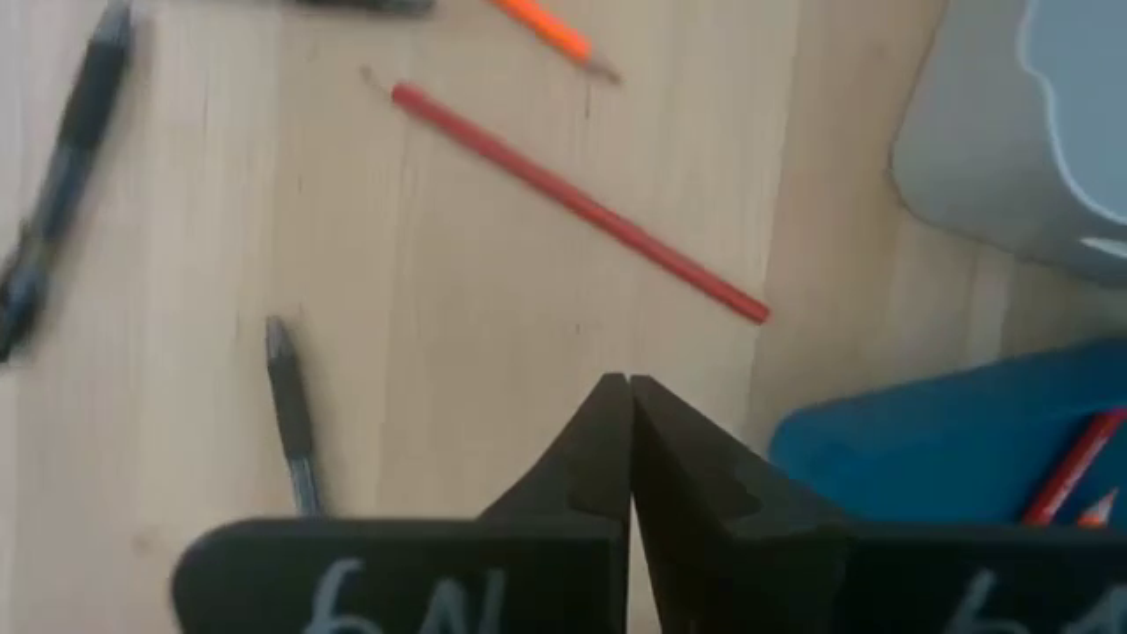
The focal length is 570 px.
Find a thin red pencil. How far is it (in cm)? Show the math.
Pixel: (409, 95)
Opposite edges: (395, 88), (764, 320)
Apparent size = sqrt((764 - 395)^2 + (320 - 88)^2) = 436 px
True size ≈ 16.2 cm
Depth = focal length * true size / apparent size = 570 * 16.2 / 436 = 21.2 cm
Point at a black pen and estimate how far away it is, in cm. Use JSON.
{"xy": [95, 88], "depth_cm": 20.2}
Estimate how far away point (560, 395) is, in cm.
22.2
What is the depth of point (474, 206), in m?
0.215
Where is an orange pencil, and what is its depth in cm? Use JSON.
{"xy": [560, 36], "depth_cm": 20.5}
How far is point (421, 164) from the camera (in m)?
0.213
